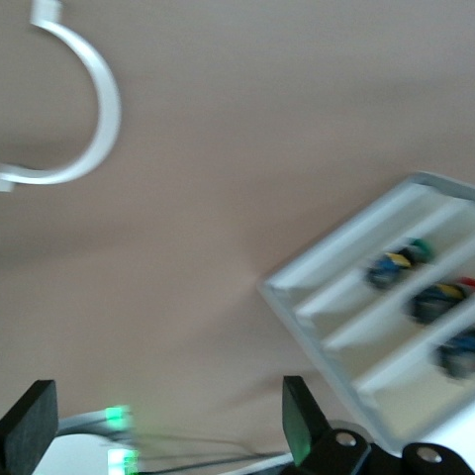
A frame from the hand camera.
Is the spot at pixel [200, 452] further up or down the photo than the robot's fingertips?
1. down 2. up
1
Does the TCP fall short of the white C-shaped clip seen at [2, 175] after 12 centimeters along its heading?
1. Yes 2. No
1
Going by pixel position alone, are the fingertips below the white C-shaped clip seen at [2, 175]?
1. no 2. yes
2
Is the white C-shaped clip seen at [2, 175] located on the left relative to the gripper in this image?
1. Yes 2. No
1
